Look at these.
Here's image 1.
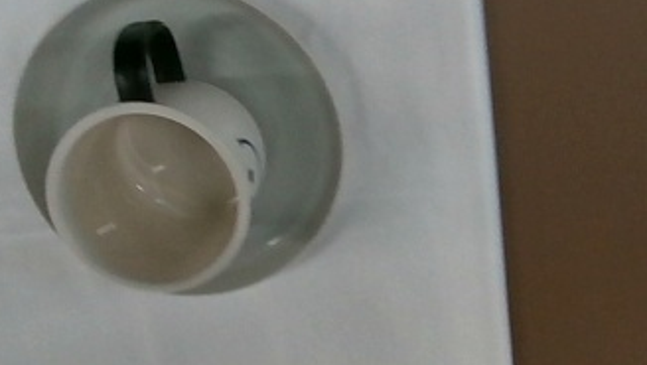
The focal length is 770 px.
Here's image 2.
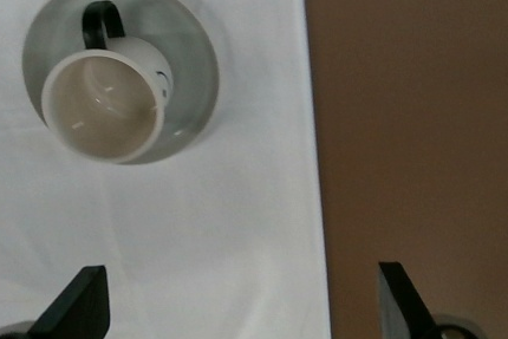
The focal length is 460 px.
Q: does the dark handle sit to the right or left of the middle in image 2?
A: left
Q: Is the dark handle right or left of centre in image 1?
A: left
